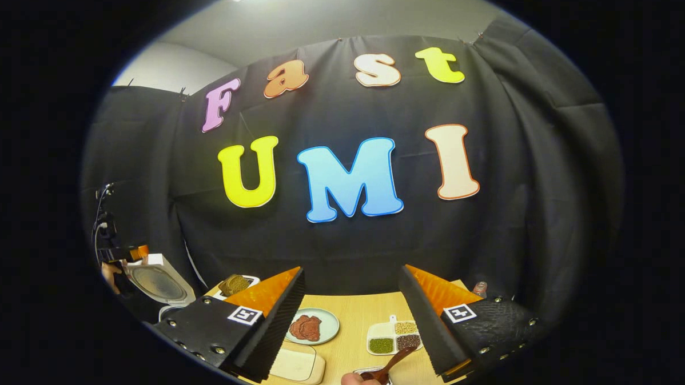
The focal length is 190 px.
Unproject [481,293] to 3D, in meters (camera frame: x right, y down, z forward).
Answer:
(0.294, 0.249, 0.247)

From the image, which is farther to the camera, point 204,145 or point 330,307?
point 204,145

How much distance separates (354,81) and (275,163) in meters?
0.469

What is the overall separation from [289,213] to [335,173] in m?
0.230

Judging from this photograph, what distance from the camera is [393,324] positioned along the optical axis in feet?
1.287

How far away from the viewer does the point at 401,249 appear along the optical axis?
0.569 m

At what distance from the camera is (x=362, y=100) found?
0.585m

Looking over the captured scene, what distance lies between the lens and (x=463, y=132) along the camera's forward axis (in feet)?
1.696

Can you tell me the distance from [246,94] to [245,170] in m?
0.426

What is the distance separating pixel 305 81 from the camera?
62.0 cm

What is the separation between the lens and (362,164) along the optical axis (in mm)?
581

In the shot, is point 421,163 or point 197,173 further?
point 197,173

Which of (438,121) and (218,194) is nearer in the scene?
(438,121)

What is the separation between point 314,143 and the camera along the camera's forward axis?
61.3 cm

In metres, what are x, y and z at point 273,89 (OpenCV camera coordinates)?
(-0.309, -0.505, 0.643)

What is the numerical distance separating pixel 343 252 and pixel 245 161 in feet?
1.791

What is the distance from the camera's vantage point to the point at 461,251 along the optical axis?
0.533 metres

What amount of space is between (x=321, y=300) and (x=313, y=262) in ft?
0.601

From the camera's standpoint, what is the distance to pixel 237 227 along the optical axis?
0.665 metres

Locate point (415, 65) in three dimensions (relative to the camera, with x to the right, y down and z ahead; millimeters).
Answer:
(297, -608, 547)

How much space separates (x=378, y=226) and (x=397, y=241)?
89 millimetres
